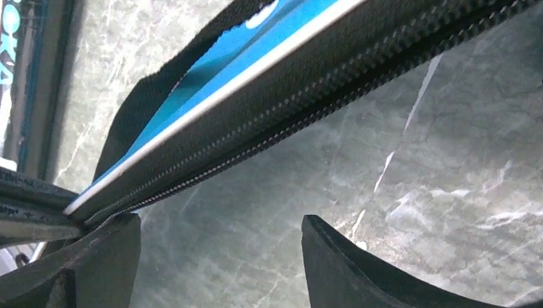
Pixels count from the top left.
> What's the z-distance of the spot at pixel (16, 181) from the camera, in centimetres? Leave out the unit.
13.2
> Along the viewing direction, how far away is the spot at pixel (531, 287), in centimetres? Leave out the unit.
20.6
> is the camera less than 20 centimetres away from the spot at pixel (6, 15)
no
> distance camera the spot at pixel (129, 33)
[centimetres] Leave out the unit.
37.8
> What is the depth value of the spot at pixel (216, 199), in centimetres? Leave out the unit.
32.5
